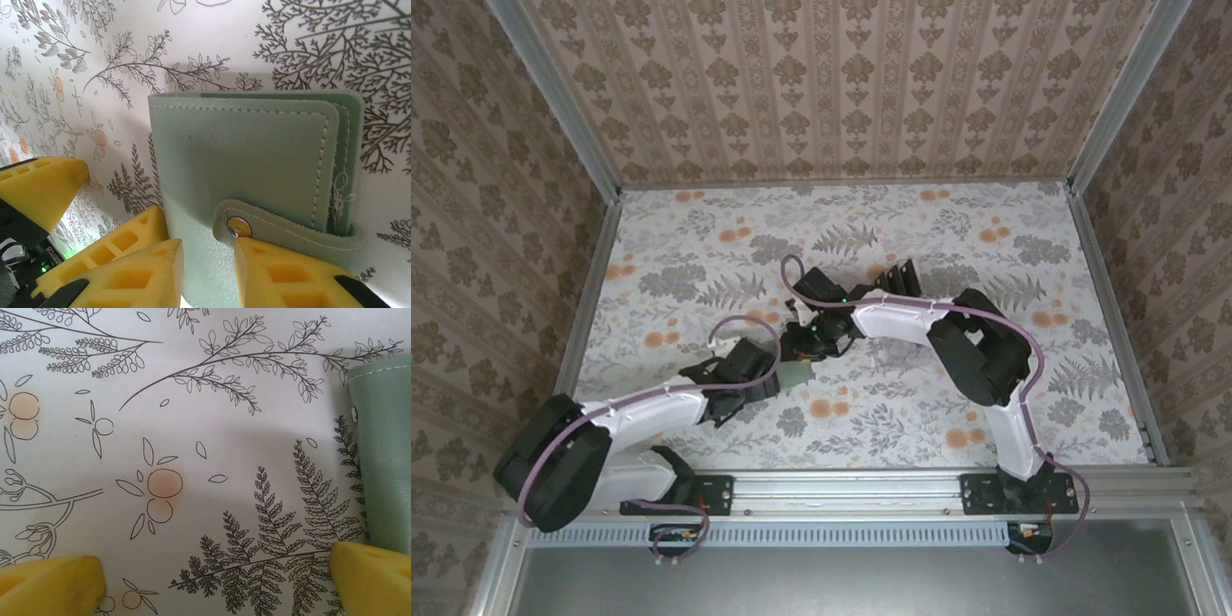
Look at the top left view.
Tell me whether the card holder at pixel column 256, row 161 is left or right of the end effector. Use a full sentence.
The side of the gripper that the card holder at pixel column 256, row 161 is on is the right.
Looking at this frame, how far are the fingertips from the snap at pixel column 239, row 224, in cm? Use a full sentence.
The gap between the jaw tips and the snap at pixel column 239, row 224 is about 1.6 cm.
